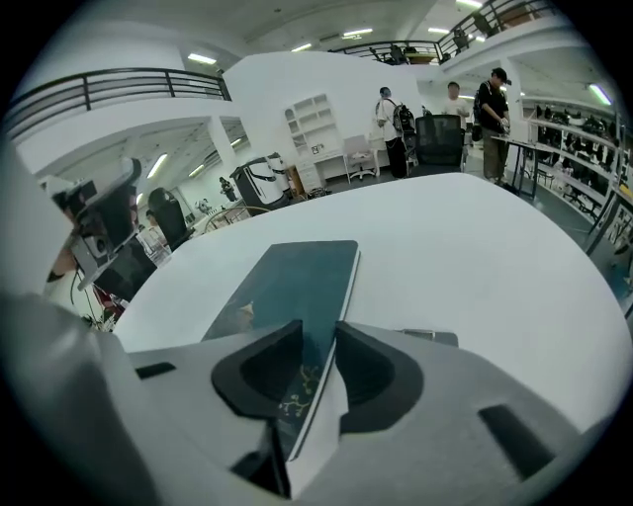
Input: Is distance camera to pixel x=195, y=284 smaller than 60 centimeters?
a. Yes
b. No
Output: a
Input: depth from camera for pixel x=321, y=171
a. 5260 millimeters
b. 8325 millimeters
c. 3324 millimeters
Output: c
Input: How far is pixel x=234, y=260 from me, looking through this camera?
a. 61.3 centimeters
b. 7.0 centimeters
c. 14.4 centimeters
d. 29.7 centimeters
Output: d
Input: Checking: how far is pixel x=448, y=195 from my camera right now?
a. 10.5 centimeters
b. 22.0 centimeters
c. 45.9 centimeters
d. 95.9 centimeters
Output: b
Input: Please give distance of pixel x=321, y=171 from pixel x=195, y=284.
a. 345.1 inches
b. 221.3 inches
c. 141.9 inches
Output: c
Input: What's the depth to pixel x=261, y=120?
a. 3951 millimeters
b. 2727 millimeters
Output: b
